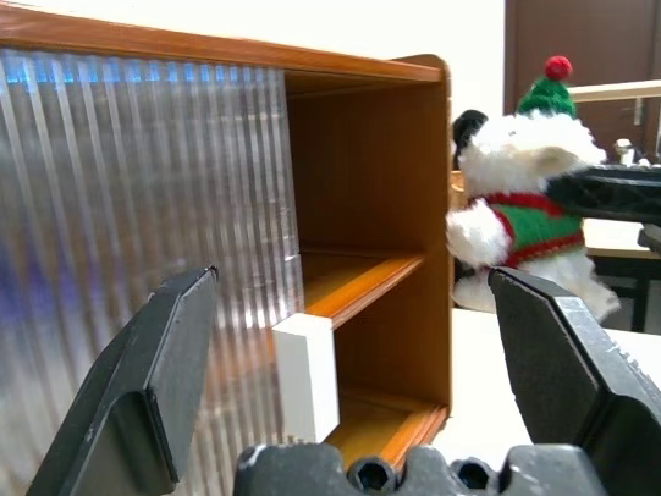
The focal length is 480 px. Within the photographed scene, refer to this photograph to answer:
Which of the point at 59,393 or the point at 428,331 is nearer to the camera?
the point at 59,393

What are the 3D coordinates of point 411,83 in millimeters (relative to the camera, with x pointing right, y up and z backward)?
(61, 126, -372)

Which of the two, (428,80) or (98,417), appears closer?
(98,417)

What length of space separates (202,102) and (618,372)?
0.615ft

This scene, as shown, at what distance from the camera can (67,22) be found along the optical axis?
14.9 cm

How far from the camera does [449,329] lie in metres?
0.431

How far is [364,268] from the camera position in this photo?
0.388m

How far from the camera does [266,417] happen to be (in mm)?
248

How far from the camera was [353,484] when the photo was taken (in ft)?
0.202

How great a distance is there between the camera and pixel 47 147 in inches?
6.29

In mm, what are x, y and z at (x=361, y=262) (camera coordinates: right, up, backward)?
(25, -12, -407)

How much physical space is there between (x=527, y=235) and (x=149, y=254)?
0.219 m

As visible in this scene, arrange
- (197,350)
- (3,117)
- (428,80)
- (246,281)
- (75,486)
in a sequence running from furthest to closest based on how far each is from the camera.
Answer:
(428,80) → (246,281) → (3,117) → (197,350) → (75,486)

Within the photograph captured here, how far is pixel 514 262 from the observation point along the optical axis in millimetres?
304

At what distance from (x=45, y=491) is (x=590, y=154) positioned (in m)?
0.303

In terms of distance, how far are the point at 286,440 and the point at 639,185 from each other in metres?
0.236

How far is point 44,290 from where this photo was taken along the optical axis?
162 mm

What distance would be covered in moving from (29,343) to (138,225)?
5.7cm

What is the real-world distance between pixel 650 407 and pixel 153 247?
0.570 ft

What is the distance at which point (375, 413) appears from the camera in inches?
18.16

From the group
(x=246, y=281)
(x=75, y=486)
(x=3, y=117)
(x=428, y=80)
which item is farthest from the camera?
(x=428, y=80)

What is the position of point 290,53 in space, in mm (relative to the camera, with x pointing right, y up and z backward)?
(-20, 96, -239)

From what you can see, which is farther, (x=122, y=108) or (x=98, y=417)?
(x=122, y=108)
